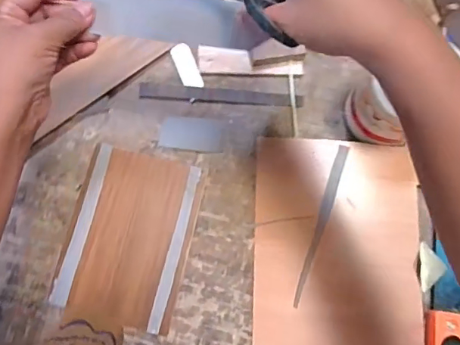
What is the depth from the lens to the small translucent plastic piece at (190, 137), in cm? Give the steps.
Opposite edges: (158, 130), (222, 137)
Real size across the view ~ 7.4 cm
Apparent size = sqrt((222 - 158)**2 + (137 - 130)**2) = 64 px
Focal length ~ 470 px
Distance = focal length * real size / apparent size = 470 * 7.4 / 64 = 54.3 cm
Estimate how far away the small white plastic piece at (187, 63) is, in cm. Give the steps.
Opposite edges: (177, 44), (196, 87)
Real size across the view ~ 5.7 cm
Apparent size = sqrt((196 - 177)**2 + (87 - 44)**2) = 47 px
Distance = focal length * real size / apparent size = 470 * 5.7 / 47 = 57.0 cm
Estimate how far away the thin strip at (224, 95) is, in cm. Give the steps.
Opposite edges: (139, 90), (290, 100)
Real size across the view ~ 17.8 cm
Apparent size = sqrt((290 - 139)**2 + (100 - 90)**2) = 151 px
Distance = focal length * real size / apparent size = 470 * 17.8 / 151 = 55.4 cm
